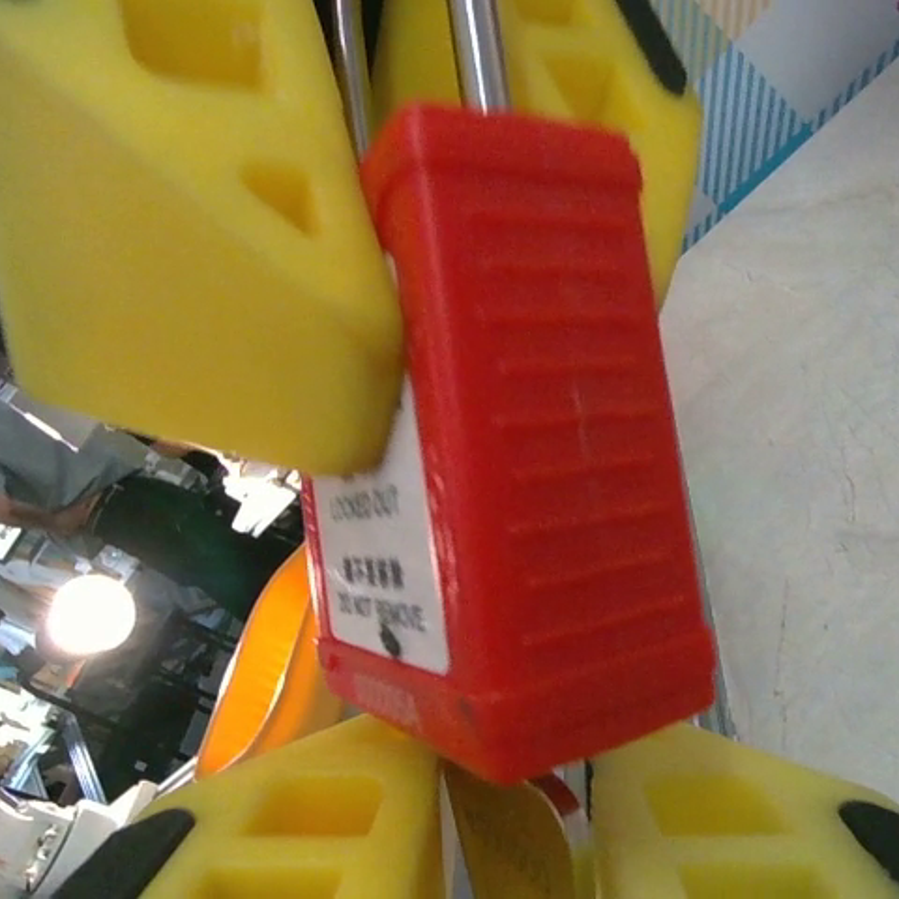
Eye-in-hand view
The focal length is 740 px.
[request] As seen in the frame, on which horizontal side of the white label at [379, 562] are the fingertips?
[reply] right
[request] Identify which of the red padlock at [529, 431] and the key at [510, 838] is closer to the gripper's fingertips.
[reply] the key
[request] Considering only the vertical axis of the image, is the white label at [379, 562] down or up from the key at [510, 838]?
[reply] up
